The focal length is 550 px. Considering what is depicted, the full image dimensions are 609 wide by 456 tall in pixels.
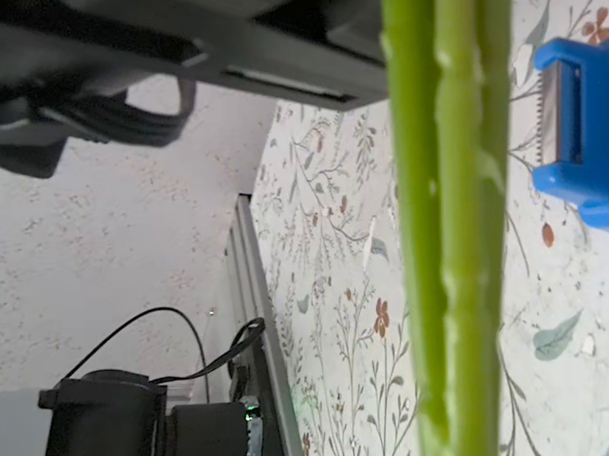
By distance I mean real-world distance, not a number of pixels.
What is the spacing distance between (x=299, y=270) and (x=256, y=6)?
395 mm

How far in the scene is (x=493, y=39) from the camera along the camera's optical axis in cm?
5.8

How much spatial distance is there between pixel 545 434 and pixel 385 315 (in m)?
0.133

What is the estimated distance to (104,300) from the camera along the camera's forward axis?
78.2 centimetres

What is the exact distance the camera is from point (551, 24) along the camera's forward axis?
0.190 m

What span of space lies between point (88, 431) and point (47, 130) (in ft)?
1.154

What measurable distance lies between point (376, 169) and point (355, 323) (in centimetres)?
8.7

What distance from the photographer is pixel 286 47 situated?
8.4 cm

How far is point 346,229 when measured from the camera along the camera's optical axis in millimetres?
372

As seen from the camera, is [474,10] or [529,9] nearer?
[474,10]

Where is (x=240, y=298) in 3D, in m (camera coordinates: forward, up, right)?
(0.644, -0.068, -0.059)

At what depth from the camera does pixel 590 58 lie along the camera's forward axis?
0.124m

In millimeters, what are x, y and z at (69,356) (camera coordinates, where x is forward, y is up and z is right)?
(811, -144, -270)

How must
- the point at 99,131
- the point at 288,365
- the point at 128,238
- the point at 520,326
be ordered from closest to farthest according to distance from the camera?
1. the point at 99,131
2. the point at 520,326
3. the point at 288,365
4. the point at 128,238

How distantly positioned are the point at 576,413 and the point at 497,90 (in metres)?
0.139

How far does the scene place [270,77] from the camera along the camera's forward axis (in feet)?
0.323

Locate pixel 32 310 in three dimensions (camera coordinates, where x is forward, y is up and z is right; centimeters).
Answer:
(77.2, -8.5, -29.5)

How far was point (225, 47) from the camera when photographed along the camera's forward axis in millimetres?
82

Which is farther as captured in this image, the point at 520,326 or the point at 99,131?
the point at 520,326

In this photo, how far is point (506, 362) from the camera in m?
0.196

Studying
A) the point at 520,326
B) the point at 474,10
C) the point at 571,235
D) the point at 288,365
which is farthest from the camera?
the point at 288,365

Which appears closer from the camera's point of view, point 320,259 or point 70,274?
point 320,259

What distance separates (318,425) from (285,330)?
10.8 centimetres
